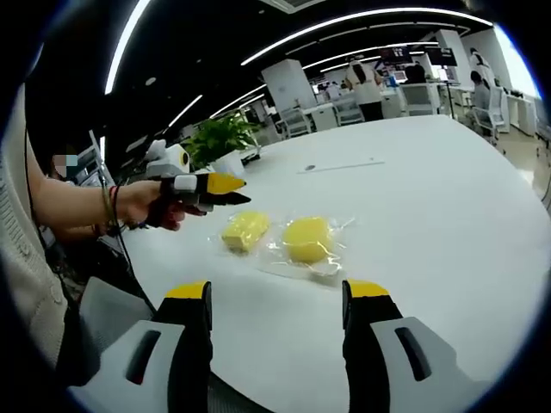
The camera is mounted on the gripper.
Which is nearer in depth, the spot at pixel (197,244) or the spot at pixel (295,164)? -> the spot at pixel (197,244)
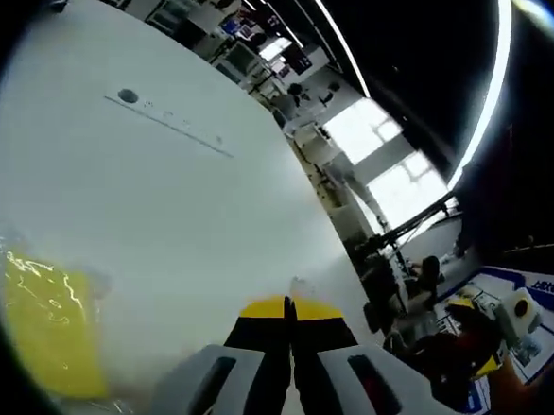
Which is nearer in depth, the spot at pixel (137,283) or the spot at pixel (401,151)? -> the spot at pixel (137,283)
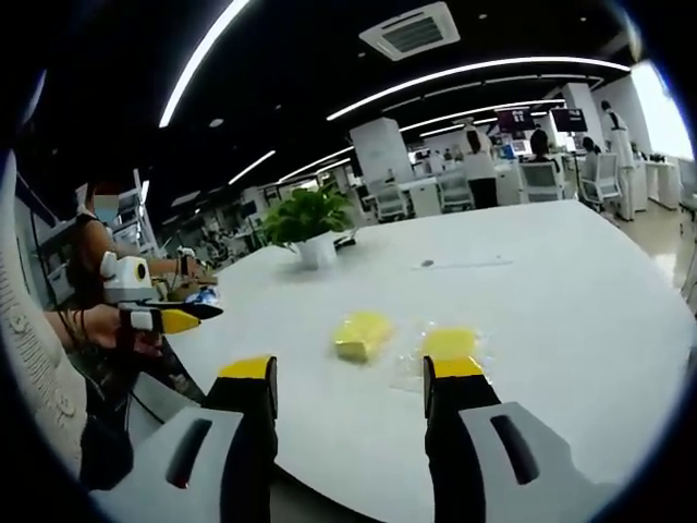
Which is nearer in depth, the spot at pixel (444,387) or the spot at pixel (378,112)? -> the spot at pixel (444,387)
